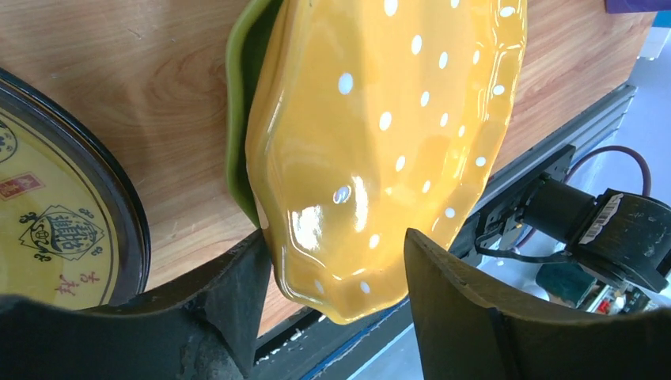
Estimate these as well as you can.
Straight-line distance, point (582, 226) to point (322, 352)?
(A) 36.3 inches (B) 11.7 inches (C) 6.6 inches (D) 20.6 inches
(B)
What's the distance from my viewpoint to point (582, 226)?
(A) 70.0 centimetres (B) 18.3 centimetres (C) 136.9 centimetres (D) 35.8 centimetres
(D)
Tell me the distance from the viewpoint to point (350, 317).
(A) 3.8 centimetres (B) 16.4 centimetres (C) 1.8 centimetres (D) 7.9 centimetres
(B)
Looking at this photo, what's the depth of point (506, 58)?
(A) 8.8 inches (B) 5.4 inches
(A)
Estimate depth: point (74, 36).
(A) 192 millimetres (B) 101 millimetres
(B)
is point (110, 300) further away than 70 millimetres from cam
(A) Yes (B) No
(A)
